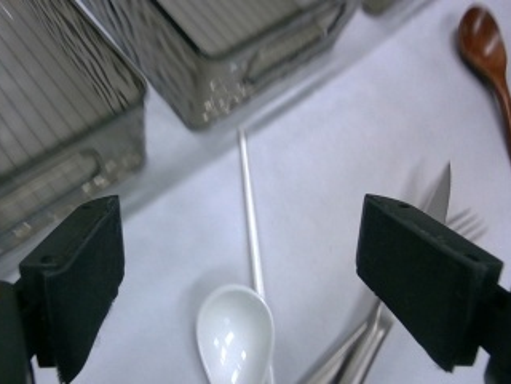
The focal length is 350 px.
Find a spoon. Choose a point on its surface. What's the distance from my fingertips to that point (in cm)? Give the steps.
Where the fingertips would meet: pixel (243, 215), depth ≈ 11.4 cm
Spoon: pixel (235, 328), depth ≈ 20.1 cm
Forward = object depth − fingertip depth = 20.1 − 11.4 = 8.7 cm
Right of the fingertips ≈ 0.3 cm
Down from the fingertips ≈ 7.2 cm
Distance = √(forward² + right² + down²) = √(8.7² + 0.3² + 7.2²) = 11.3 cm
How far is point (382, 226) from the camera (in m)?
0.088
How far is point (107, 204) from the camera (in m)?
0.093
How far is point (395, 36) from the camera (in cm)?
30.0
